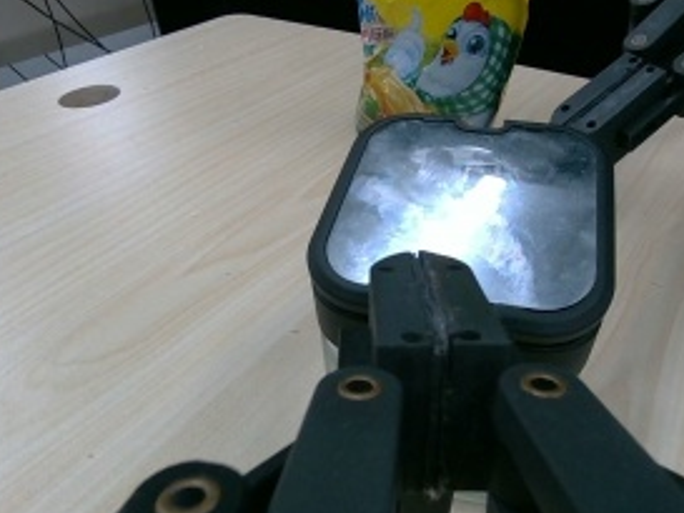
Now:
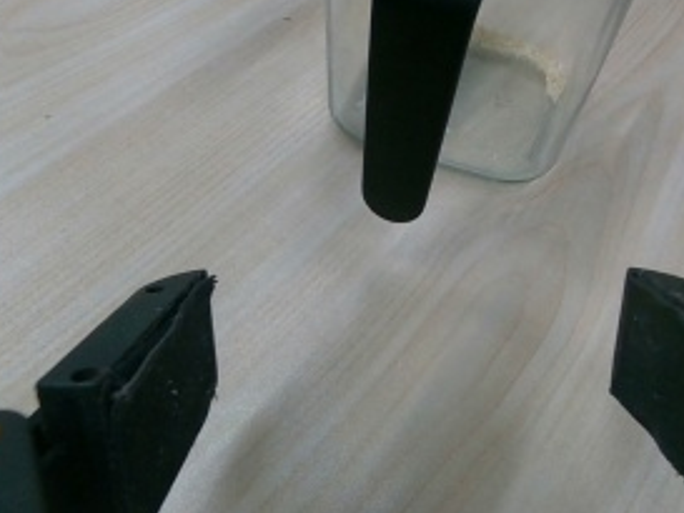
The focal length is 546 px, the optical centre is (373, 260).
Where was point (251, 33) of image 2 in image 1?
[265, 349]
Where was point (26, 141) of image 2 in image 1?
[71, 484]
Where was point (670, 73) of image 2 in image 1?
[630, 356]
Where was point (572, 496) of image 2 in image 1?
out of view
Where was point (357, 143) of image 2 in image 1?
hidden
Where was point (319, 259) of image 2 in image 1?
out of view
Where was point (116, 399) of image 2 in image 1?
on the gripper
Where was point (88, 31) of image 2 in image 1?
[127, 358]
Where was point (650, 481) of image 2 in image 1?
out of view
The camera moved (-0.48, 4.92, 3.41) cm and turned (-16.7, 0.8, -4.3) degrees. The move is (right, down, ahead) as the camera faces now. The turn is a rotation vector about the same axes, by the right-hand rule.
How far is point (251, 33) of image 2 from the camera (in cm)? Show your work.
Match in image 1: (265, 349)
Lens distortion: small
Corrected for the turn = (265, 349) rotated by (16.7, -0.8, 4.3) degrees = (257, 180)
Disparity in y = 180 - 33 = 147 px
Pixels from centre = 180 - 260 = -80 px
Depth = (focal length * move down - pixels from centre * move ahead) / disparity = (546 * 4.92 - (-80) * 3.41) / 147 = (2686.32 - (-272.8)) / 147 = 2959.12 / 147 = 20.1 cm
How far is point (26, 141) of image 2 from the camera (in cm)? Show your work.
Match in image 1: (71, 484)
Lens distortion: small
Corrected for the turn = (71, 484) rotated by (16.7, -0.8, 4.3) degrees = (72, 293)
Disparity in y = 293 - 141 = 152 px
Pixels from centre = 293 - 260 = 33 px
Depth = (focal length * move down - pixels from centre * move ahead) / disparity = (546 * 4.92 - 33 * 3.41) / 152 = (2686.32 - 112.53) / 152 = 2573.79 / 152 = 16.9 cm
